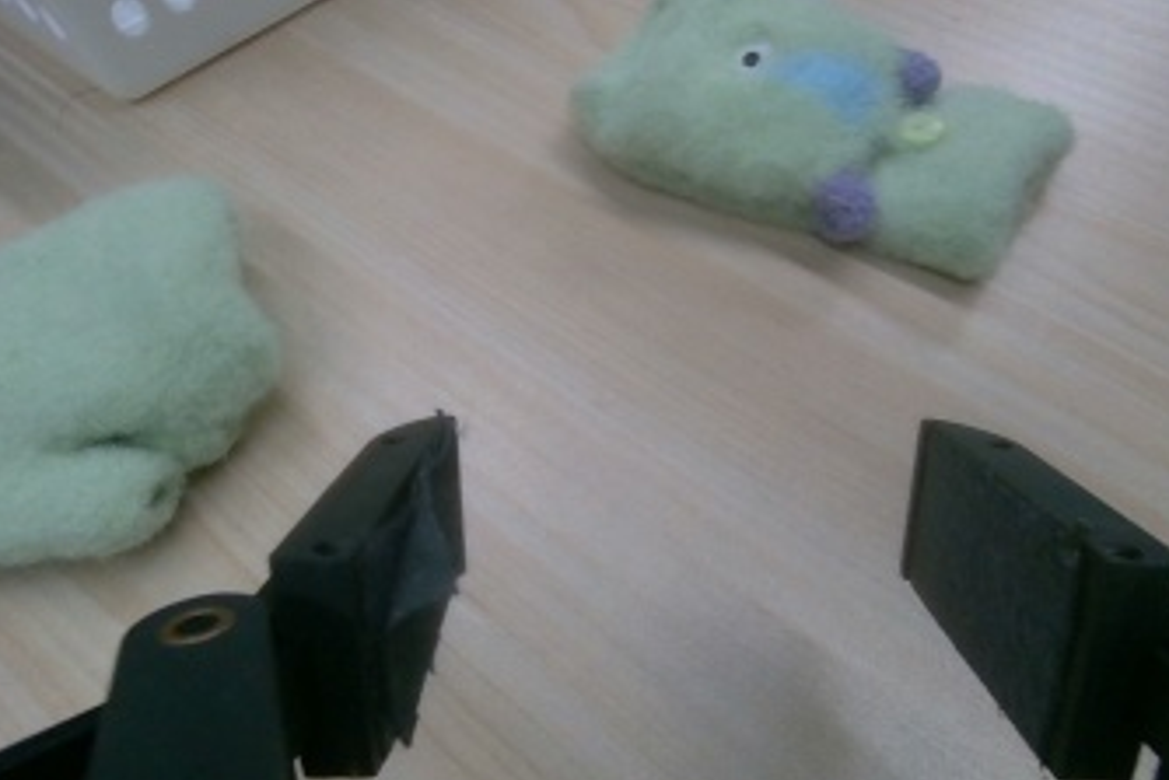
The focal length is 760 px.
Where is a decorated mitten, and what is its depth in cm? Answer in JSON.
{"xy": [827, 131], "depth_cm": 17.4}
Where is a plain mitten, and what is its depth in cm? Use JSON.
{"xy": [40, 407], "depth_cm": 13.7}
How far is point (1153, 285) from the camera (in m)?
0.174
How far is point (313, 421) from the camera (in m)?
0.161
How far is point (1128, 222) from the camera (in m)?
0.185
